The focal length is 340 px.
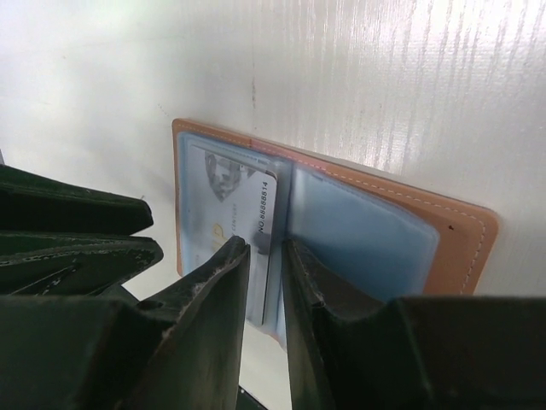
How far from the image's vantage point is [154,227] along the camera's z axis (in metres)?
0.234

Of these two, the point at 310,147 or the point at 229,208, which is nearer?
the point at 310,147

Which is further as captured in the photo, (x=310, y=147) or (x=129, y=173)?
(x=129, y=173)

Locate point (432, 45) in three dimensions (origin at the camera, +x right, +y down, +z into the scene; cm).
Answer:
(4.7, -4.6, 9.7)

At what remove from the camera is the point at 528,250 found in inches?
3.78

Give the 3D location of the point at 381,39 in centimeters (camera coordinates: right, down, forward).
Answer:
(3.4, -5.2, 10.5)

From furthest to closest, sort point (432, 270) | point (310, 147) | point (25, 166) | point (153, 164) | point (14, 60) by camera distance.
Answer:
point (25, 166) → point (14, 60) → point (153, 164) → point (310, 147) → point (432, 270)

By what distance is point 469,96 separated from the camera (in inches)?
3.74

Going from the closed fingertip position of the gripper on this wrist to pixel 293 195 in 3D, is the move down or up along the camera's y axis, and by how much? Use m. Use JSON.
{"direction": "up", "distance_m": 0.022}

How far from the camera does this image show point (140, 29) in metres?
0.183

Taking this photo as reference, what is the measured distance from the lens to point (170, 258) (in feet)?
0.758

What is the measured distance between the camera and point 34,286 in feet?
0.432

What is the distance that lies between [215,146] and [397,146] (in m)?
0.082

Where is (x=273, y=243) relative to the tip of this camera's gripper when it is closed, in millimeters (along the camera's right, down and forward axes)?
(3, -1, 0)

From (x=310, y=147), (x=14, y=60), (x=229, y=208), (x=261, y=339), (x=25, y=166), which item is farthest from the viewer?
(x=25, y=166)

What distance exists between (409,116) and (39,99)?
1.135 ft

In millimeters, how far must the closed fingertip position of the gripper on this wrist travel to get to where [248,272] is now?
15

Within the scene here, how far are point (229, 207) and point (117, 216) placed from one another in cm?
5.7

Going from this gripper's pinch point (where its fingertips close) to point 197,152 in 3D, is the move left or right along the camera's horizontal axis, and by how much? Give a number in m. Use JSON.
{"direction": "left", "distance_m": 0.034}

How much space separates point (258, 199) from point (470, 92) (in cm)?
8.6

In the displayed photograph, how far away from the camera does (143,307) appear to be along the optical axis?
2.80 inches

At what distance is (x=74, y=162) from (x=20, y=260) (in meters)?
0.209

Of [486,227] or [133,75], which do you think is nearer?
[486,227]

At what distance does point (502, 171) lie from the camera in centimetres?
9.5

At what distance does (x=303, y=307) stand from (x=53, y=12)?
29.1 centimetres

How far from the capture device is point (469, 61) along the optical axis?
0.093 metres

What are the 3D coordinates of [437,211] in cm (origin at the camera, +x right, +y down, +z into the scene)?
(5.3, 0.2, 10.7)
